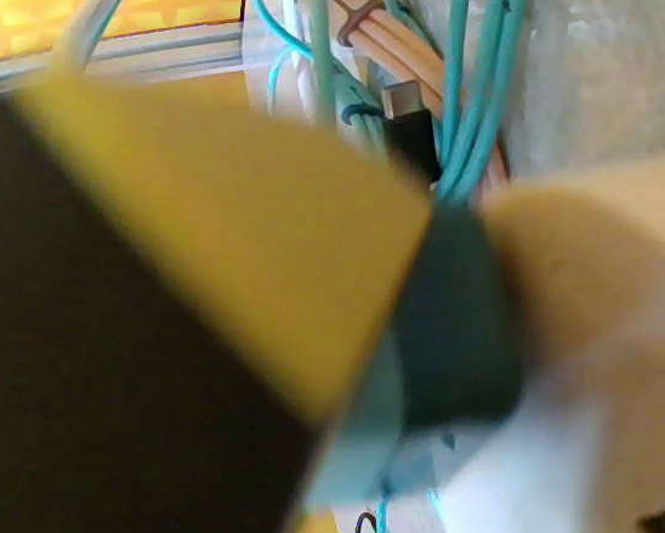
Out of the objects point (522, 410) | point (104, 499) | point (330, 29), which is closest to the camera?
point (104, 499)

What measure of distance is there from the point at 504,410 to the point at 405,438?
0.011 metres

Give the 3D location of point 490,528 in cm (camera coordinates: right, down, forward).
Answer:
(2.0, 3.4, 9.9)

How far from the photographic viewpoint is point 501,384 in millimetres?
78

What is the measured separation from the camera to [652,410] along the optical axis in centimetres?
6.4

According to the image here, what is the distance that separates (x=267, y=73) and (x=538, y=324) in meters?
0.444

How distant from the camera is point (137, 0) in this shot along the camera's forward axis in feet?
2.084

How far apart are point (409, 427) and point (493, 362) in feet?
0.034

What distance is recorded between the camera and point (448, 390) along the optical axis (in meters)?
0.076

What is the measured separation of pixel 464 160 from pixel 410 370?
0.314 ft

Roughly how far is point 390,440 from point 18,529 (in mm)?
42

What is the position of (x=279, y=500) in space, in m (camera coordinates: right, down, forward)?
(-0.003, 0.013, 0.046)

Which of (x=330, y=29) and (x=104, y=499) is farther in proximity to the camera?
(x=330, y=29)

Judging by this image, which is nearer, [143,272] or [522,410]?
[143,272]

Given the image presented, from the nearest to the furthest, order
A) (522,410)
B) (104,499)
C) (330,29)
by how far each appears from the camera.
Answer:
(104,499) < (522,410) < (330,29)

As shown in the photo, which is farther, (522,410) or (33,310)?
(522,410)

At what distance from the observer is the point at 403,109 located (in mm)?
172

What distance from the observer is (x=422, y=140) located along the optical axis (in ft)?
0.552

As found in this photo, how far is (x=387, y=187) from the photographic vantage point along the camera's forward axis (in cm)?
7.4

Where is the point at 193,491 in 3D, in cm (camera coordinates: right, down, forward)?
(-0.8, 1.3, 4.5)

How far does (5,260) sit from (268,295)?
0.018m

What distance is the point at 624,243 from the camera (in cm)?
6.4

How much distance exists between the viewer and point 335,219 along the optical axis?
0.064 metres
